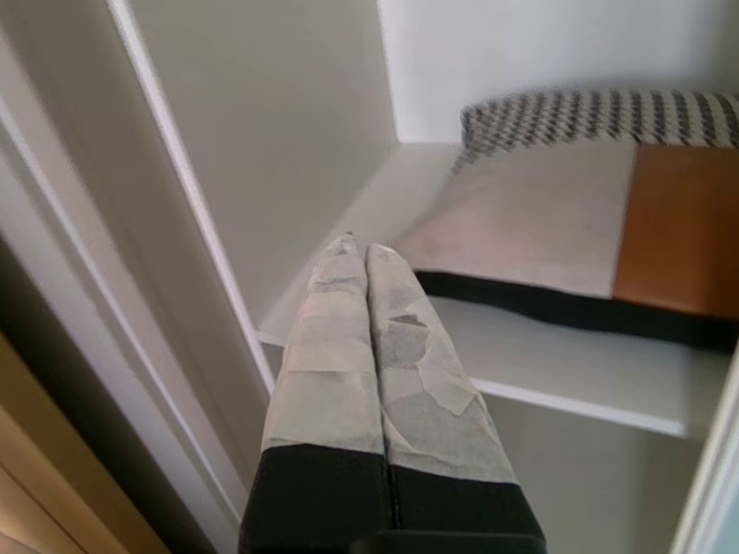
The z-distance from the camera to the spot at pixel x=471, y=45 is 31.3 in.
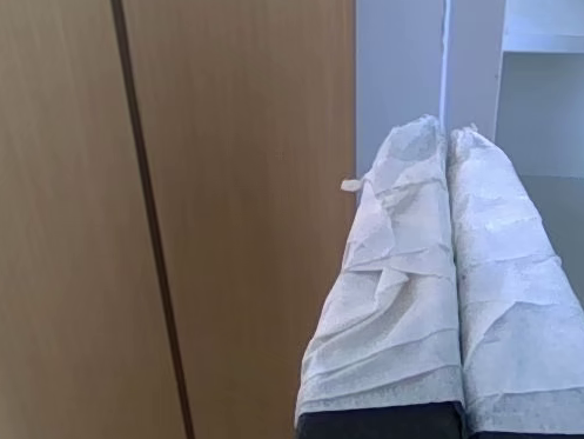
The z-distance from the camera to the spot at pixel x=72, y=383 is 32.8 in.
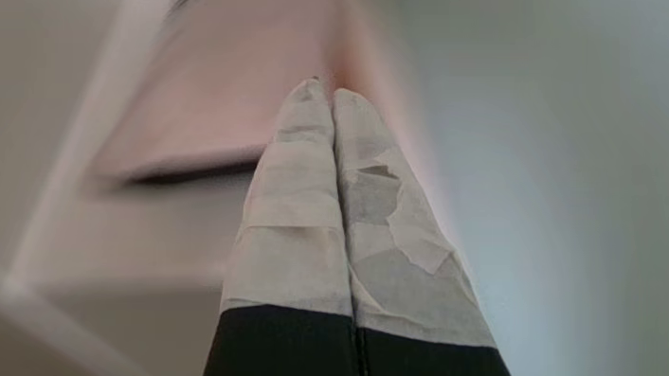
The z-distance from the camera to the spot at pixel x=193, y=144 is 18.4 in.
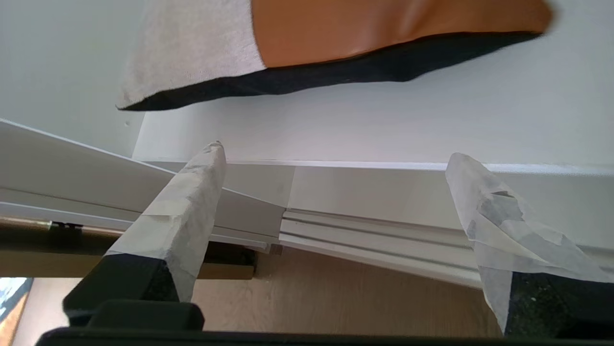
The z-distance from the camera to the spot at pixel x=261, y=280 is 39.9 in.
